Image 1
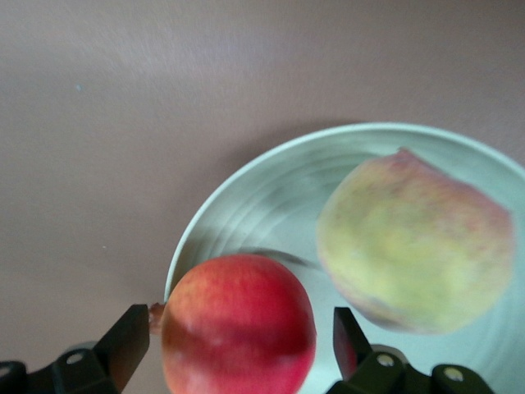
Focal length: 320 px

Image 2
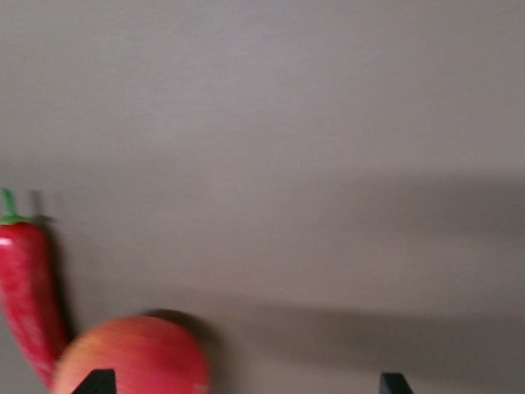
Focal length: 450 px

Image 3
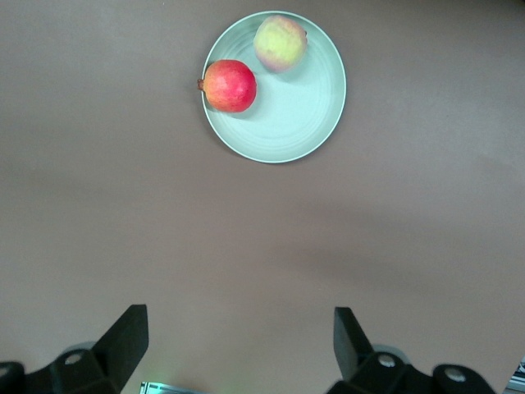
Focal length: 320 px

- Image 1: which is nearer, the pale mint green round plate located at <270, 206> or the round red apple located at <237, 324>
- the round red apple
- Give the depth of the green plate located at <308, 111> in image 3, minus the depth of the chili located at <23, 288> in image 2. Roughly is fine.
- 10 inches
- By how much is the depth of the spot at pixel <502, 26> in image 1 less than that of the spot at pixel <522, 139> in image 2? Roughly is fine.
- 2 inches
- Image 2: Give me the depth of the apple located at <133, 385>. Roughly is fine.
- approximately 8 inches
